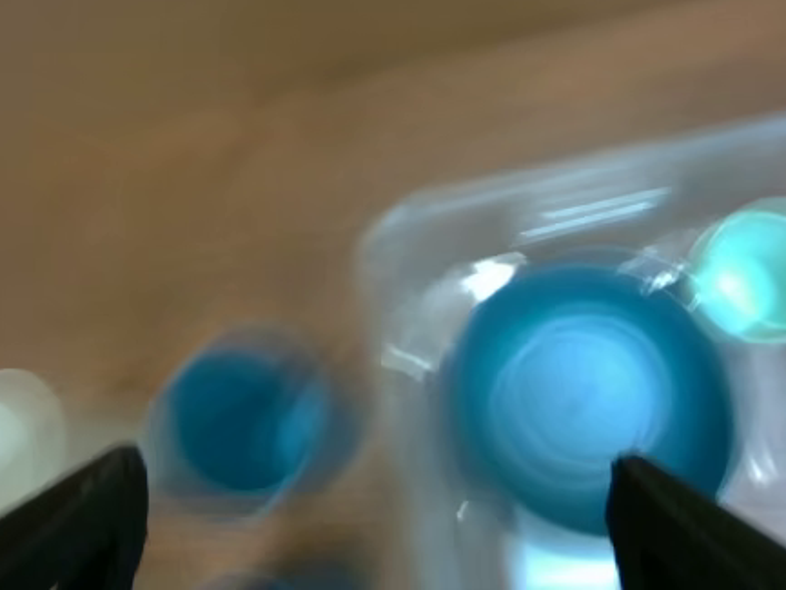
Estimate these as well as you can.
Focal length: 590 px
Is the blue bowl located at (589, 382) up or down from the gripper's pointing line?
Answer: down
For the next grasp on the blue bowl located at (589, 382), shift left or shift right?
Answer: right
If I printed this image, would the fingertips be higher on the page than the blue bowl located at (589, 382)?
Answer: no
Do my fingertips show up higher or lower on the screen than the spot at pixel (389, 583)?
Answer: higher
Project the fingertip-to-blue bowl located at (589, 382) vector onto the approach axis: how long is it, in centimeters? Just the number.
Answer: 26.0
